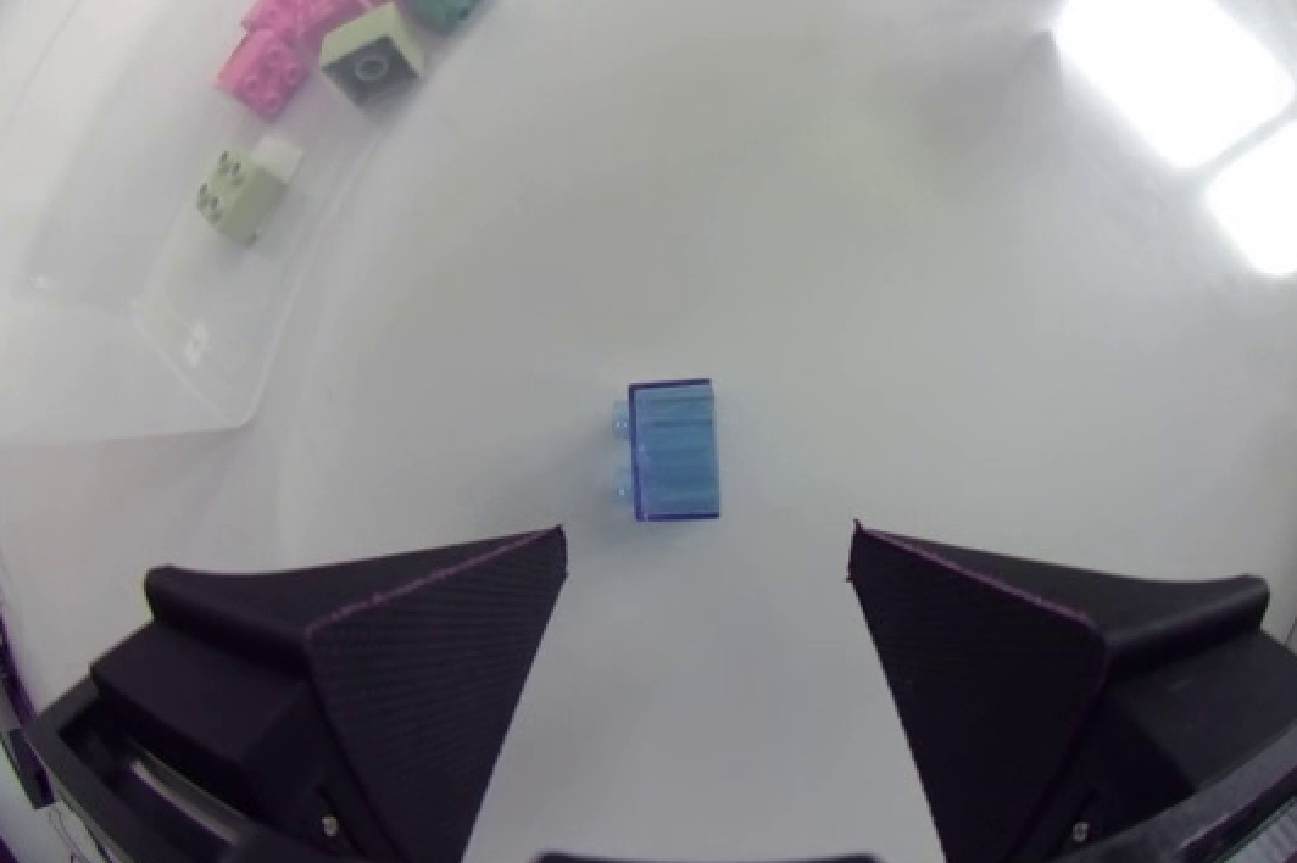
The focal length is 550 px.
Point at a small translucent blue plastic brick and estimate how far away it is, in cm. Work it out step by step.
Pixel: (666, 415)
Edge pixels: (661, 383), (670, 520)
Apparent size = √((670 − 661)² + (520 − 383)²) = 137 px
Physical size ≈ 3.2 cm
Depth = focal length × physical size ÷ apparent size = 550 × 3.2 ÷ 137 = 12.8 cm
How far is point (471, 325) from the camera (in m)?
0.159
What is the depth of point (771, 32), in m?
0.168
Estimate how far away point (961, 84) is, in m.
0.164
